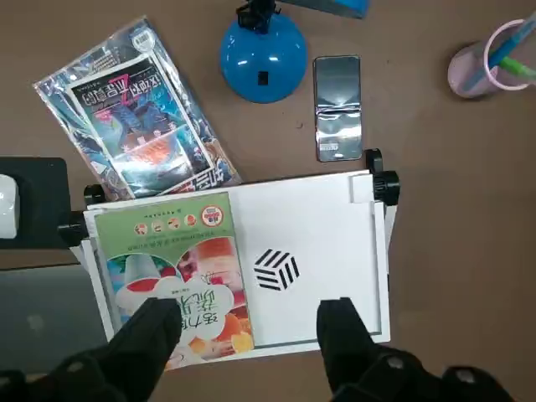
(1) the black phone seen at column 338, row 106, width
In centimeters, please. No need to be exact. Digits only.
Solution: 8
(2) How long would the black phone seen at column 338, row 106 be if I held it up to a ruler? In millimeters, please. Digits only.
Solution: 168
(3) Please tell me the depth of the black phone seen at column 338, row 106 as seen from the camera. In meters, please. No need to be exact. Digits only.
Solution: 0.53
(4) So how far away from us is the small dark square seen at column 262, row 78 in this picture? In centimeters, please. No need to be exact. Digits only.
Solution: 50
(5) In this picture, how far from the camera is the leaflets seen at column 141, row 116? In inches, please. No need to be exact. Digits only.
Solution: 20
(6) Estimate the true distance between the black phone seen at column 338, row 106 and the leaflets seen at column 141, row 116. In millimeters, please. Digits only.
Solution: 318
